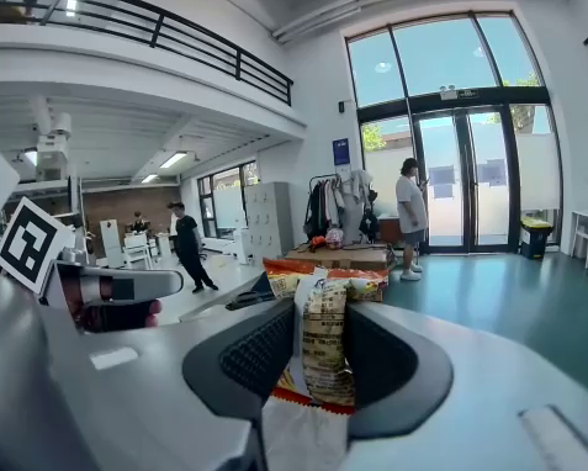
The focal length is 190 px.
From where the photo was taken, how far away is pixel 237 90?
1922mm

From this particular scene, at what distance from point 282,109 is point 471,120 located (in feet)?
10.046

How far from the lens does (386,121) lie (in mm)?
2554

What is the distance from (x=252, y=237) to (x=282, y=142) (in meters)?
2.105

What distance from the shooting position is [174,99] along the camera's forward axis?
144.4cm

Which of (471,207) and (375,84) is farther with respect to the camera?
(375,84)

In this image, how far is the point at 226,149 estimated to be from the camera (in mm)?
4287

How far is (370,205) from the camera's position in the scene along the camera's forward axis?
257.0cm

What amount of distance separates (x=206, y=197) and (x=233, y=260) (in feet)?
8.495

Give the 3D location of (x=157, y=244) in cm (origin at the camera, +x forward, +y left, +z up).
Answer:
(576.5, 460.1, -41.4)

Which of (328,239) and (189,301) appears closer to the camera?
(328,239)

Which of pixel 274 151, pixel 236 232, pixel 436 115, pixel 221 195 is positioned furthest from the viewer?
pixel 221 195

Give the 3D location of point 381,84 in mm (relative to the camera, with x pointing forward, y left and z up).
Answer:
(2387, -1464, 2624)

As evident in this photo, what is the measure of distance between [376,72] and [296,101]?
5.403ft

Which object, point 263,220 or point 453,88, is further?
point 263,220

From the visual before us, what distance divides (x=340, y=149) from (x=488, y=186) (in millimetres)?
2520

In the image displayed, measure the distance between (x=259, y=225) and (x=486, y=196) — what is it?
13.504 ft

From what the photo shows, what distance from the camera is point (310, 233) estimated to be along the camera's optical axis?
3135mm

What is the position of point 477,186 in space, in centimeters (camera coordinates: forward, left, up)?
(197.5, -278.7, 66.9)

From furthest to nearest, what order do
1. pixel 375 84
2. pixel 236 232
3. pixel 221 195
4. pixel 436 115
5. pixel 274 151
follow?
pixel 221 195
pixel 236 232
pixel 274 151
pixel 375 84
pixel 436 115

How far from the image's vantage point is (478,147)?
1801mm

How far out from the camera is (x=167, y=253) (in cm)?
575.4

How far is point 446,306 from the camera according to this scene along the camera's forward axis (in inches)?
59.03
